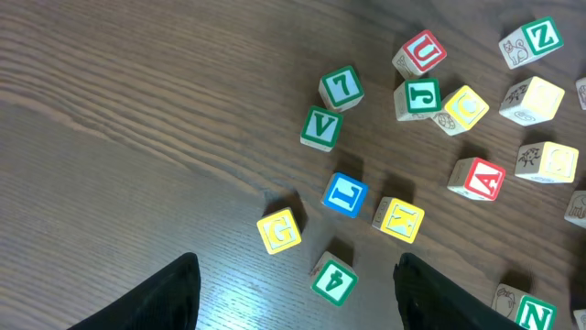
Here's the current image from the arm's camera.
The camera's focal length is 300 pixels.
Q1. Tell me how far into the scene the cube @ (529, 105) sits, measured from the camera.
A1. ~26 cm

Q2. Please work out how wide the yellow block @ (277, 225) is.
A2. ~3 cm

